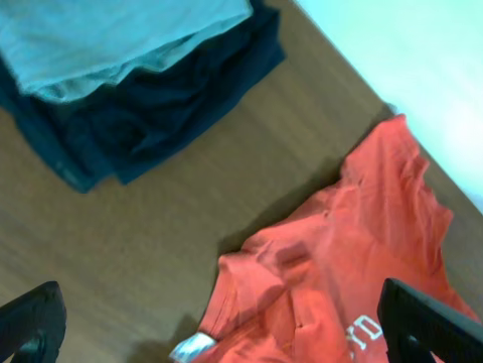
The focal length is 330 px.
lateral and vertical fingertip move to the pale grey-green garment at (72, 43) ... 0.112 metres left, then 0.058 metres up
the white care label side relative to gripper (left/right) ... left
